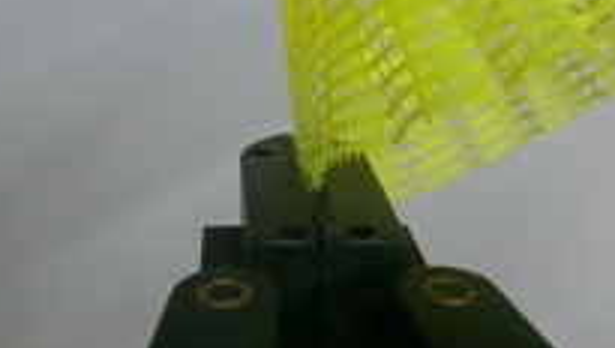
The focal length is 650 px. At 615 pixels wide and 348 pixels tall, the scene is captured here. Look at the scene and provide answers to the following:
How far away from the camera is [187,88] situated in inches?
8.78

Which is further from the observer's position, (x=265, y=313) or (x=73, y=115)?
(x=73, y=115)

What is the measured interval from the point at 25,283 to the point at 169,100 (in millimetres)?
77

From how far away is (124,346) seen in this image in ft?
0.674

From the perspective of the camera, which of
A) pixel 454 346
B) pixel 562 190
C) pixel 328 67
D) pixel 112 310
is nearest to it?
pixel 454 346

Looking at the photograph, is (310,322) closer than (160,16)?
Yes

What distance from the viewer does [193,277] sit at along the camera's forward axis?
0.270 feet

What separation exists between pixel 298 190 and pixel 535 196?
0.516ft

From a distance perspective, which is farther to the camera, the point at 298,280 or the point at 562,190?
the point at 562,190

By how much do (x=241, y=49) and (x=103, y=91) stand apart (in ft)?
0.163

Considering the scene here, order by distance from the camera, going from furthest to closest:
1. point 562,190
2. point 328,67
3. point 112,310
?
point 562,190 → point 112,310 → point 328,67

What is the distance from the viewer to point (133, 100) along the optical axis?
21.9cm

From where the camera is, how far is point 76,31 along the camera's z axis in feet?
0.722

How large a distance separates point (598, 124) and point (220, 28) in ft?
0.458

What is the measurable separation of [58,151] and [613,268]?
0.646 feet

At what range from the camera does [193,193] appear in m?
0.218

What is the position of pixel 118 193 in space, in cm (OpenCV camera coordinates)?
(-6.3, 0.7, 21.3)

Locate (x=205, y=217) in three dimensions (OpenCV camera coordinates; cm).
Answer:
(-3.5, 1.5, 21.7)

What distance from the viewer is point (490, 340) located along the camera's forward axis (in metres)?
0.072

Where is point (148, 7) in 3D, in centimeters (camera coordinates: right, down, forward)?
(-5.6, -5.8, 22.6)

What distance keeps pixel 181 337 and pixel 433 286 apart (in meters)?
0.033

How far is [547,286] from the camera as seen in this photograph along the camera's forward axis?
232mm

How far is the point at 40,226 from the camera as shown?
0.680 ft
